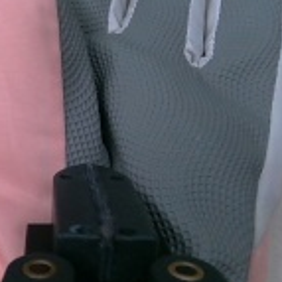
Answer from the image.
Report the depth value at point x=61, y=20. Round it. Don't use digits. thirteen centimetres
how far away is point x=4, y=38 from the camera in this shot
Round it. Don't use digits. thirteen centimetres
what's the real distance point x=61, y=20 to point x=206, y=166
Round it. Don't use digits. six centimetres
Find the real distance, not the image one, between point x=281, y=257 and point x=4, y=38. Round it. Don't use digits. eleven centimetres
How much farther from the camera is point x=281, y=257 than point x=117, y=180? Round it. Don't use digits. four centimetres
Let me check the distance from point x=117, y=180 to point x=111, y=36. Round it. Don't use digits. six centimetres
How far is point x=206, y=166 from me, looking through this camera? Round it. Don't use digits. eleven centimetres
